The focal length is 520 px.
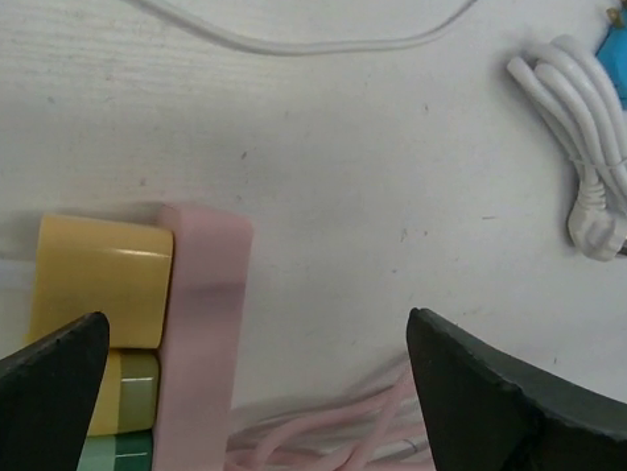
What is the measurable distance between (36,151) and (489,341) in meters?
0.279

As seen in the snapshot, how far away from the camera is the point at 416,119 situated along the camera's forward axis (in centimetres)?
26.1

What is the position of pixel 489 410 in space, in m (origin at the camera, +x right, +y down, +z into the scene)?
(0.032, 0.032, 0.095)

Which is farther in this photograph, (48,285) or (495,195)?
(495,195)

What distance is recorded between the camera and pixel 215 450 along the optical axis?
7.28 inches

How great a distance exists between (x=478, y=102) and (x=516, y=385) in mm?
218

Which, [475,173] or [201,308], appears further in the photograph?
[475,173]

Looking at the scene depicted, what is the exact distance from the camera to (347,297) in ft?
0.873

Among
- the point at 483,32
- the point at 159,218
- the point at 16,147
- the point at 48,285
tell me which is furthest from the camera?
the point at 483,32

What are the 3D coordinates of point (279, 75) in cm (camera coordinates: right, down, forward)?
(-1.5, -6.8, 21.8)

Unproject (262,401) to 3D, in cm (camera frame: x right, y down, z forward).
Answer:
(-2.6, 8.3, 25.5)

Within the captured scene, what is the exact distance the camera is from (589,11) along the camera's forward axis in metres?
0.305

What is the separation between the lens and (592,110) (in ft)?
0.888

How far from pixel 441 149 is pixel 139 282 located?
176 mm

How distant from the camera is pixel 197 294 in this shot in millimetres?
173

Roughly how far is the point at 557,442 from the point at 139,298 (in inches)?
5.12

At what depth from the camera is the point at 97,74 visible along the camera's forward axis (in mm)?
182

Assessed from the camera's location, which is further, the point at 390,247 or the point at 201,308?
the point at 390,247

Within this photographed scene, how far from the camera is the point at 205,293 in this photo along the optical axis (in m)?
0.175

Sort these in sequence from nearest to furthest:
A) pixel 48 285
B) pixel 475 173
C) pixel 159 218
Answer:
pixel 48 285, pixel 159 218, pixel 475 173

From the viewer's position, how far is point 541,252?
1.108 ft

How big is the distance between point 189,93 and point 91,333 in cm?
10.8

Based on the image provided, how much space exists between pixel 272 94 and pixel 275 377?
0.447 ft
